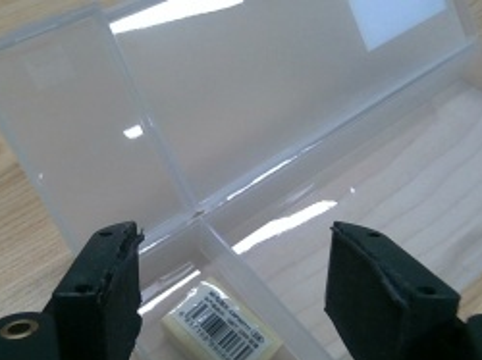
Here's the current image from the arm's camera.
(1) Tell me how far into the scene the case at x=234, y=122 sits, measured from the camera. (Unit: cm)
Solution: It's roughly 14.9 cm from the lens.
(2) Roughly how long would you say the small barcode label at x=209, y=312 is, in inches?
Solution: Estimated 1.1 in.
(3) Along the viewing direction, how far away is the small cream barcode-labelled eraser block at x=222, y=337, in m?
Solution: 0.128 m, roughly.
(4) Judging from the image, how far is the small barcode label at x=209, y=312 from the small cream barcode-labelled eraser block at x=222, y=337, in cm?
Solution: I get 0.9 cm.
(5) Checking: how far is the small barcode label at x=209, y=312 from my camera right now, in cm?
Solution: Looks like 13.3 cm.
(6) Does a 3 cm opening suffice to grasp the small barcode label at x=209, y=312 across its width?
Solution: Yes
